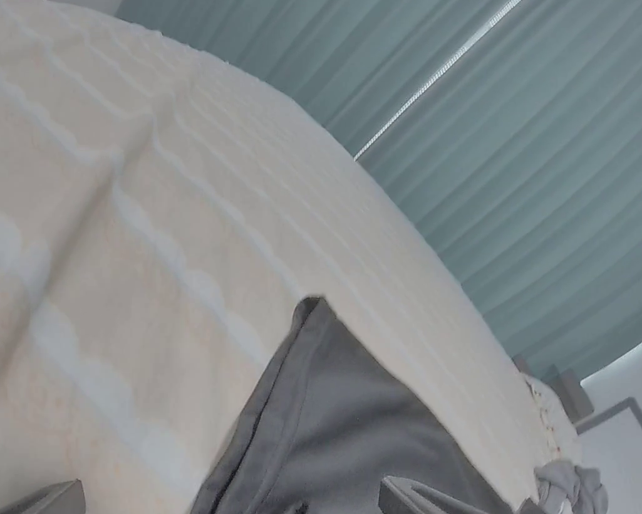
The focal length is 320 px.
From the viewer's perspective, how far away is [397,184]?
1.534 m

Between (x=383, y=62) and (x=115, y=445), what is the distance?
162.7 cm

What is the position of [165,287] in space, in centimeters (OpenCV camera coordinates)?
(-6.9, 1.2, 13.5)

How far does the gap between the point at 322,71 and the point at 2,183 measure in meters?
1.579

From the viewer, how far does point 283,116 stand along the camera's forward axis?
2.310ft

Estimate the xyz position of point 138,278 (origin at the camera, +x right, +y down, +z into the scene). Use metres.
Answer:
(-0.078, 0.007, 0.126)

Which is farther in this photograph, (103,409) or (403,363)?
(403,363)

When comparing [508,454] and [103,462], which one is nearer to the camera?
[103,462]

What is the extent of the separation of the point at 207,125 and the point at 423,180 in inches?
52.22

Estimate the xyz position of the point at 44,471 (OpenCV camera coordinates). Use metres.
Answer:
(-0.072, 0.056, 0.053)

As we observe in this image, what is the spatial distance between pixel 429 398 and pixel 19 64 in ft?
1.471

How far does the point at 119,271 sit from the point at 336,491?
0.139 meters

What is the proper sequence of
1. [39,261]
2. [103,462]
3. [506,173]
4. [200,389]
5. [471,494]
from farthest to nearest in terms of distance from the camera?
[506,173], [471,494], [200,389], [39,261], [103,462]

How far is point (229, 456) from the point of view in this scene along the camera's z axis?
4.01 inches

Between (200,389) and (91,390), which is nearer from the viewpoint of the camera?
(91,390)

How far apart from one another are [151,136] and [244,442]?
0.709 feet

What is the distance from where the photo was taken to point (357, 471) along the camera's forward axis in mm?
145

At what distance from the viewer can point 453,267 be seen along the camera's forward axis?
5.222ft

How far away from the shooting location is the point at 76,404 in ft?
0.240

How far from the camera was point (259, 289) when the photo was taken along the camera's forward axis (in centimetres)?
19.2

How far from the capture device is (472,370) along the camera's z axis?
0.523 metres

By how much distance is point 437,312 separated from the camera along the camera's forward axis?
0.547 meters

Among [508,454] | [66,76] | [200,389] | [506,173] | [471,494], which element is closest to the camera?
[200,389]
